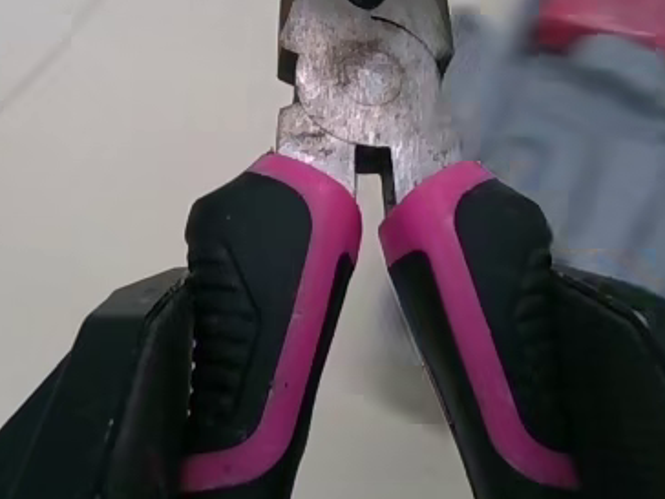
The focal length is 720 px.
Which one is closer to the lens, the surface at 605,170 or the surface at 432,271, in this image? Answer in a sentence. Answer: The surface at 432,271 is closest.
In terms of distance to the camera, which is greater: the surface at 472,297 or the surface at 368,148? Answer in a sentence. Answer: It's the surface at 368,148.
What distance separates the surface at 543,110 from the camera? Tell me briefly. Answer: Estimated at 0.247 m.
Tell me how far into the scene the surface at 216,211 sits, measured from the camera. Answer in a sentence. Answer: It's roughly 0.092 m from the lens.
How much distance separates the camera from the surface at 200,494? Tell me briefly. Answer: Roughly 0.077 m from the viewpoint.
